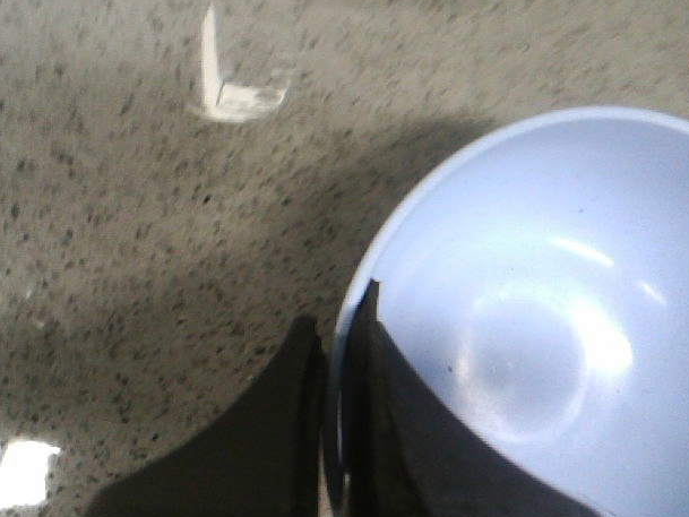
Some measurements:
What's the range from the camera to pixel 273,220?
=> 17.7 centimeters
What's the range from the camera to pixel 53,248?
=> 15.6 centimeters
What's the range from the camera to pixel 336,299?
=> 18.3 centimeters
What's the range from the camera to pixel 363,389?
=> 8.7 centimeters
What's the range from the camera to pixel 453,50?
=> 20.4 centimeters
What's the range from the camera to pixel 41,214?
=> 15.6 centimeters
